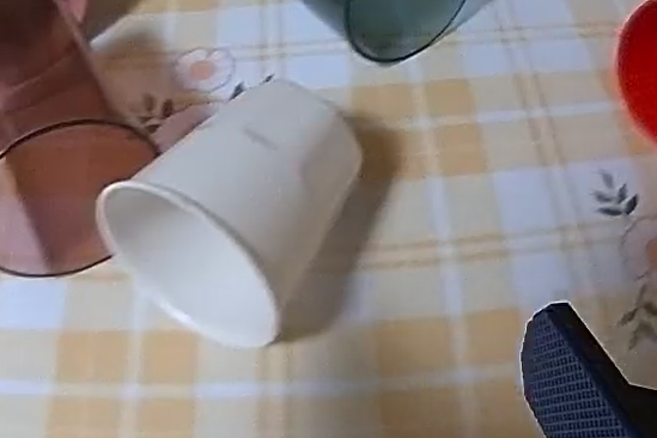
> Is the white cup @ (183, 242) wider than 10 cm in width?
no
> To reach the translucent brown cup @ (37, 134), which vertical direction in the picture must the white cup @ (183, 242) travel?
up
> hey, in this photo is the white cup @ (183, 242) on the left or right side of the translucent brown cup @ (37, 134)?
right
